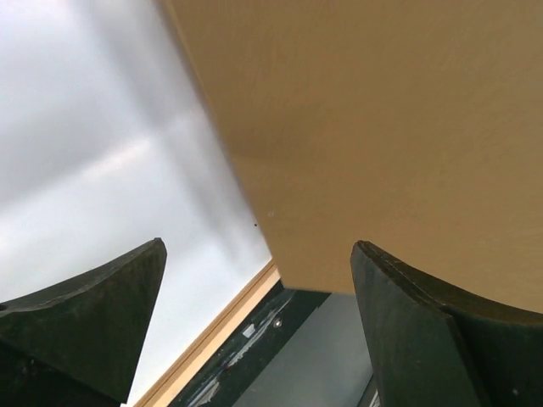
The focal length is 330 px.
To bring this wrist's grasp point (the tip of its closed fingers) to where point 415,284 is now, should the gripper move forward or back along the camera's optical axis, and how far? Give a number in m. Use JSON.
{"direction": "back", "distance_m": 0.055}

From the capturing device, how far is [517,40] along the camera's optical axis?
11.7cm

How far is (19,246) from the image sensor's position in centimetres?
20.2

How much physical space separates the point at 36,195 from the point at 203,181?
0.396ft

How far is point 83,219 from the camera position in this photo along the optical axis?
0.224 meters

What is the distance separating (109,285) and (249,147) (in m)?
0.129

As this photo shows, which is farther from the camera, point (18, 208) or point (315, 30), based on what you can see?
point (18, 208)

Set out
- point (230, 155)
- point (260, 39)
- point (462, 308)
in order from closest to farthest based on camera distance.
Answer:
point (462, 308) < point (260, 39) < point (230, 155)

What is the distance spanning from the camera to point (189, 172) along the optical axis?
0.901 ft

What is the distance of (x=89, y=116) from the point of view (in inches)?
8.37

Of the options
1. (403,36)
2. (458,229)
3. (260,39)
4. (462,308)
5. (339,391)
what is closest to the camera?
(462,308)

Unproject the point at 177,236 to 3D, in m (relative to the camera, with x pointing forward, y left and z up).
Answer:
(0.281, 0.081, -0.025)

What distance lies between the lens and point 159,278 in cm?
14.2

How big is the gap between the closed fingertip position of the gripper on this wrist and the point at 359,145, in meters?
0.075

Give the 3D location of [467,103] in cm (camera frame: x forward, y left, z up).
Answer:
(13.7, -8.1, 4.3)

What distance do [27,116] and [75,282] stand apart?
148 millimetres

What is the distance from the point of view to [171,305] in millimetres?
294

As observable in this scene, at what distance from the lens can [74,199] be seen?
21.8cm

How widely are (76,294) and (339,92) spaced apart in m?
0.134

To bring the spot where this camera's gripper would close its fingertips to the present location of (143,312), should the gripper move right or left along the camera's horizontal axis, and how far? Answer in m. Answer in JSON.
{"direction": "left", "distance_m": 0.042}

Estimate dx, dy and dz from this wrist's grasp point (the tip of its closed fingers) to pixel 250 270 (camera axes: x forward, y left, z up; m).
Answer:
(0.206, 0.018, -0.049)

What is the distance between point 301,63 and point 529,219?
0.132 meters

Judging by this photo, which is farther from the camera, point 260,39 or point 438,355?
point 260,39

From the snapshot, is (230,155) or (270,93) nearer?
(270,93)

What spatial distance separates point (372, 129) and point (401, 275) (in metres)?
0.085

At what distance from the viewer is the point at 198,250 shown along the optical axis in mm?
301

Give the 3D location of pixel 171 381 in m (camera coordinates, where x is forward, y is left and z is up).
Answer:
(0.292, 0.090, -0.154)
